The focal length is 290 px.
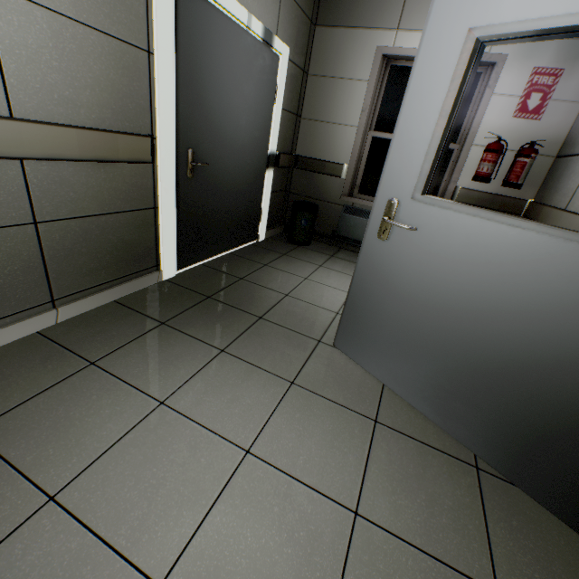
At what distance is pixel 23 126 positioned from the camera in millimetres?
1365

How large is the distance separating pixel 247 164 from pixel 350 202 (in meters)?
1.64

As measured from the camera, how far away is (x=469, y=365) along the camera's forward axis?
1396 millimetres

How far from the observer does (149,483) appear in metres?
1.12

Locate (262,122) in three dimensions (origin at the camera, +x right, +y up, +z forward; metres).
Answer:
(-0.29, 1.84, 3.20)

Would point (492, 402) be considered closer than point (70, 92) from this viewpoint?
Yes

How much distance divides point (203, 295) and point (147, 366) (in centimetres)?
90

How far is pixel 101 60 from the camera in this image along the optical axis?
63.6 inches

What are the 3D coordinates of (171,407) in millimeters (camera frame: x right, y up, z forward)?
(-584, -584, 1432)

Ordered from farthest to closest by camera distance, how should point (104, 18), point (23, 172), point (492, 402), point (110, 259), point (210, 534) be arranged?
point (110, 259)
point (104, 18)
point (23, 172)
point (492, 402)
point (210, 534)

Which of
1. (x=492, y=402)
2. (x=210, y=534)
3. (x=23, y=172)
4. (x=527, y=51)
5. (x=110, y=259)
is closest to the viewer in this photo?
(x=210, y=534)

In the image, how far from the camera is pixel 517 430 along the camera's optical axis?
4.22ft

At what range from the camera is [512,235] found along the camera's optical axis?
1183mm

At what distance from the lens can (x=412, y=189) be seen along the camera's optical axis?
1456 mm

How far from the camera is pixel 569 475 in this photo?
1.17m

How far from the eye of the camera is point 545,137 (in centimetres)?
308

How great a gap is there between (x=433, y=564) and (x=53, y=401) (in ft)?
5.63

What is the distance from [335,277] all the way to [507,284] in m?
2.13

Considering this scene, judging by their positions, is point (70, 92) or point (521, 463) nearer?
point (521, 463)

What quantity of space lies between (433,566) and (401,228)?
1.41m

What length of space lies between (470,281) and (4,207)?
2280mm

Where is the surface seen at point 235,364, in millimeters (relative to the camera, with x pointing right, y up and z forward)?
(-331, -459, 1780)

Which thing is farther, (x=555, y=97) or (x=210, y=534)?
(x=555, y=97)
